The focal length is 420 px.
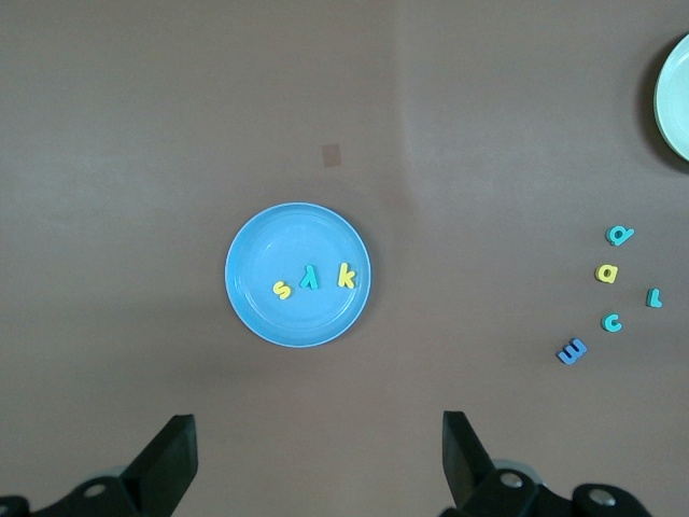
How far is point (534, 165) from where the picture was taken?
57.1 cm

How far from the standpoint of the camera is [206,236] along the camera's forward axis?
1.918 ft

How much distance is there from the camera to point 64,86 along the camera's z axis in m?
0.566

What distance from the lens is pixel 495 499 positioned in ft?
0.318

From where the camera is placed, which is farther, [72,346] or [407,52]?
[72,346]

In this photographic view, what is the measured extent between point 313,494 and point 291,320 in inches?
10.61

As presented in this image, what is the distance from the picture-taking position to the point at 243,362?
0.602m

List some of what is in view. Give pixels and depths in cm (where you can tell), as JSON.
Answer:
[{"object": "pale green plate", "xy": [676, 97]}, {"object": "blue plate", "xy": [296, 229], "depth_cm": 57.7}]

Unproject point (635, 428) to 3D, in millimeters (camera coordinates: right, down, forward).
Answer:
(422, 242, 606)

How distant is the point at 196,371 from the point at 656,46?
77.5 centimetres

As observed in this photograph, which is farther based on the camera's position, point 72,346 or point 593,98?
point 72,346

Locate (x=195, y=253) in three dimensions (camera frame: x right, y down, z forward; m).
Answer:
(-0.215, -0.013, 0.587)

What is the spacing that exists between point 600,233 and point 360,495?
0.515 m

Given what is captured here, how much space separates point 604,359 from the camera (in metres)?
0.597

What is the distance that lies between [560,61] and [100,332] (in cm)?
74.4

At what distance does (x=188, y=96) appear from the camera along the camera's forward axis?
22.28 inches

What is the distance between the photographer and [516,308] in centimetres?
59.1
